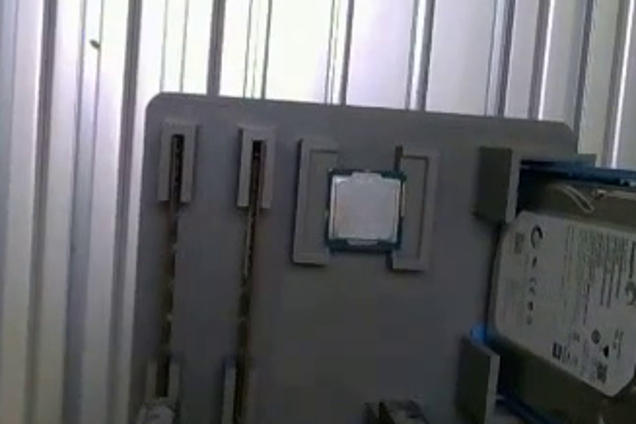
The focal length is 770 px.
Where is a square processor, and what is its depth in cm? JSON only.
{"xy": [366, 199], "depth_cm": 35.5}
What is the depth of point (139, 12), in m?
0.363
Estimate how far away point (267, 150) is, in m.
0.341
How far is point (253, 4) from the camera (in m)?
0.364
